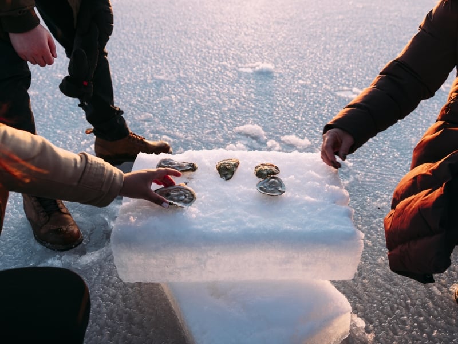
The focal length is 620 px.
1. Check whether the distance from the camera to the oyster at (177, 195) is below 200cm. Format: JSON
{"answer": true}
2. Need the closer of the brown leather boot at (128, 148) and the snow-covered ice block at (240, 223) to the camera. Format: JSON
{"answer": "snow-covered ice block"}
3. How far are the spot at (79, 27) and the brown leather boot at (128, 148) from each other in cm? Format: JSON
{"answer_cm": 47}
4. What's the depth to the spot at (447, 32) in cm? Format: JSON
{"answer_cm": 162}
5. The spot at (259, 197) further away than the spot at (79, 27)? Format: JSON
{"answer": false}
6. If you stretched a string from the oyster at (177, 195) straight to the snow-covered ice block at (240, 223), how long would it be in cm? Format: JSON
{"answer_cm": 18}
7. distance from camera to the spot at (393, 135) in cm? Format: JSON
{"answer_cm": 238}
